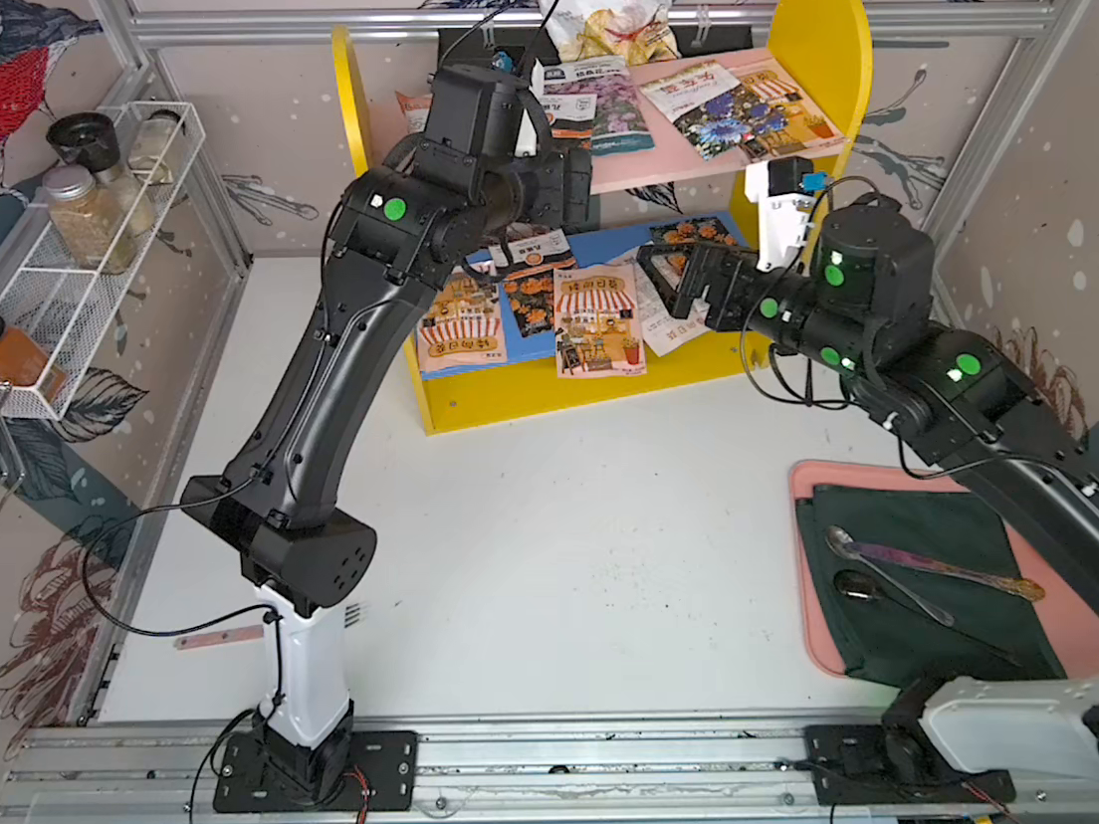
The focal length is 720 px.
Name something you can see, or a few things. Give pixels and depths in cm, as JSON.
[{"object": "small metal spoon", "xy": [941, 619], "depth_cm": 83.8}, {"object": "colourful handled spoon", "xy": [840, 539], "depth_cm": 89.2}]
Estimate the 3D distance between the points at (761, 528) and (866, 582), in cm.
13.2
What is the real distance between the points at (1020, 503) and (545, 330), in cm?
58.7
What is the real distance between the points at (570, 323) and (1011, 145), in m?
0.714
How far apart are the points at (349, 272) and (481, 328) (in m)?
0.470
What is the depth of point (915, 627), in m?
0.838
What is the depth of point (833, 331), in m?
0.532
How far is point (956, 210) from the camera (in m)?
1.201
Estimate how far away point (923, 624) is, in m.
0.833
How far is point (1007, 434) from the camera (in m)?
0.452
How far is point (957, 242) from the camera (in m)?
1.212
